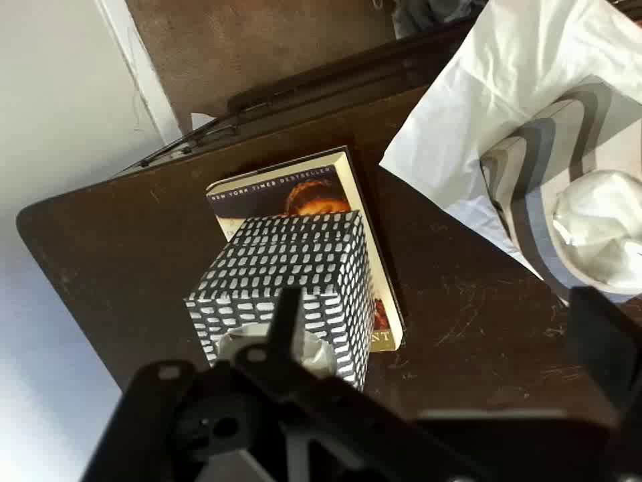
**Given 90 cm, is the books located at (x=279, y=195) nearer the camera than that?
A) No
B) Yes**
B

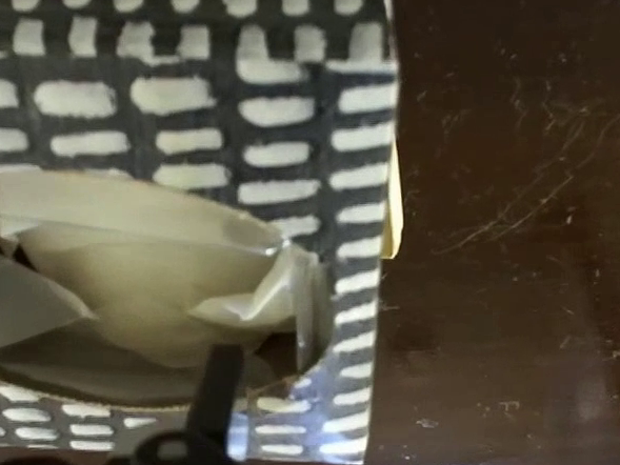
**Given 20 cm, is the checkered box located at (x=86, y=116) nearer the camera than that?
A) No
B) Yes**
B

